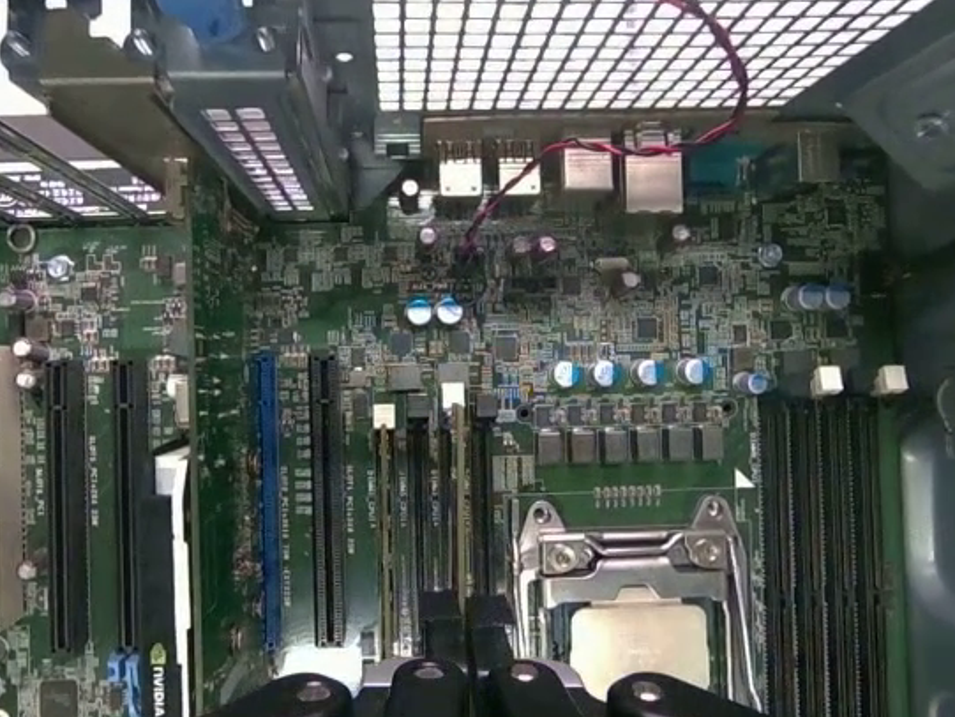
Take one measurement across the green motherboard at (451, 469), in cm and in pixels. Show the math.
Actual span ≈ 28.0 cm
Edges: (19, 488), (887, 450)
Apparent span = √((887 − 19)² + (488 − 450)²) = 869 px
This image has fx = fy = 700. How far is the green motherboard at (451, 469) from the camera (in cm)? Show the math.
Distance from the camera = focal length × actual span ÷ apparent span = 700 × 28.0 ÷ 869 = 22.6 cm
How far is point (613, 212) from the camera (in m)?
0.21
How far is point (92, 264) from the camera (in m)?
0.22
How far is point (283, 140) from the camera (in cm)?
14.8
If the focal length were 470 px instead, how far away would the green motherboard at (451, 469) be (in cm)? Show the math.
Distance from the camera = focal length × actual span ÷ apparent span = 470 × 28.0 ÷ 869 = 15.1 cm
